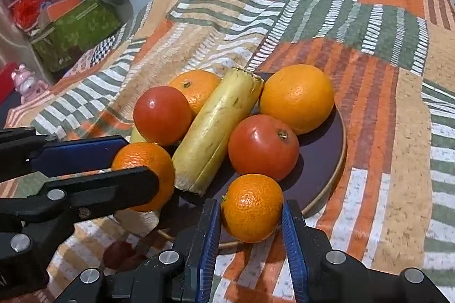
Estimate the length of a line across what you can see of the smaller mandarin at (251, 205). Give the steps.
Actual size ≈ 3.4 cm
Opposite edges: (245, 242), (257, 173)
Size in the image = √((257 - 245)² + (242 - 173)²) = 70 px
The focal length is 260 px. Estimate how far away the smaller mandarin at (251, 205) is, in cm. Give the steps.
Depth = focal length × actual size / size in the image = 260 × 3.4 / 70 = 12.6 cm
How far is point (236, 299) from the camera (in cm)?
14.2
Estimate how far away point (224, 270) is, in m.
0.16
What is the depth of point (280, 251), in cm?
15.4
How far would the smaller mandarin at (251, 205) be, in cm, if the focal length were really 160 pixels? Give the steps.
Depth = focal length × actual size / size in the image = 160 × 3.4 / 70 = 7.8 cm
